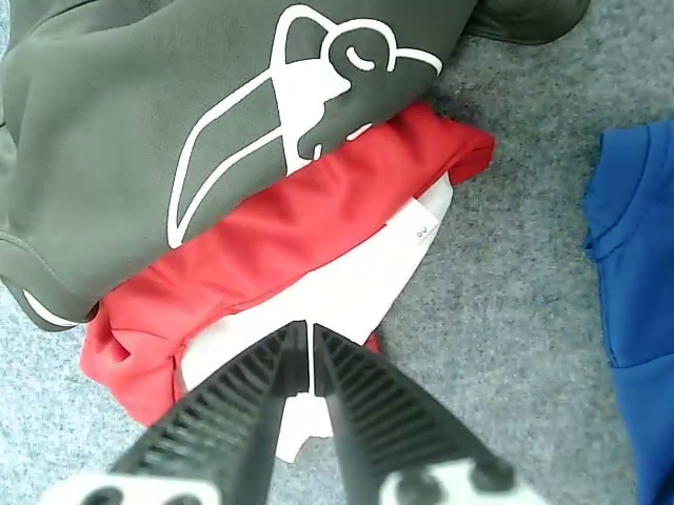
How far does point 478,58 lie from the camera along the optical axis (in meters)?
0.222

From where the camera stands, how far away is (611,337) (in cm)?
22.3

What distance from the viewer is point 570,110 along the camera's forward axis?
21.9cm

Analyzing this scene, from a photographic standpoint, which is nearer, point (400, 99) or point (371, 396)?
point (371, 396)

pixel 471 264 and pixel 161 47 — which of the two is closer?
pixel 161 47

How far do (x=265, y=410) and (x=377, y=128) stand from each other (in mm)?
120

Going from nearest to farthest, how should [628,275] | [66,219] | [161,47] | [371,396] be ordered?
[371,396]
[161,47]
[66,219]
[628,275]

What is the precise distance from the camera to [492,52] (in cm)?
22.1

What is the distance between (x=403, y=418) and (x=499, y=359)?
16.0 centimetres

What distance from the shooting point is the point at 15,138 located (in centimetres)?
22.4

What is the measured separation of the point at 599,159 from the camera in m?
0.215

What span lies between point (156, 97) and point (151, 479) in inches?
5.51

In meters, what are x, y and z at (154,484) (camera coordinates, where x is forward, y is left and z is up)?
(0.074, 0.028, -0.036)

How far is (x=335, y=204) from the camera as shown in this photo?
0.185 meters

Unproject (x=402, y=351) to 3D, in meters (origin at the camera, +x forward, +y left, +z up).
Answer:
(0.243, -0.035, -0.051)

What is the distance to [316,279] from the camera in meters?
0.200

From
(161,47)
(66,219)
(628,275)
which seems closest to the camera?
(161,47)

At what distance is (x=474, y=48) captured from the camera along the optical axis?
22.2cm

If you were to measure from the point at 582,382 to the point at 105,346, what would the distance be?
23.1 cm

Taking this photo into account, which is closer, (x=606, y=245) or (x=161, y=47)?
(x=161, y=47)

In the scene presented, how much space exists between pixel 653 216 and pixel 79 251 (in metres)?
0.240

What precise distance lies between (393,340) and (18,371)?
0.749 ft

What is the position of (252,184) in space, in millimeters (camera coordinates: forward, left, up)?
(174, 30, 25)
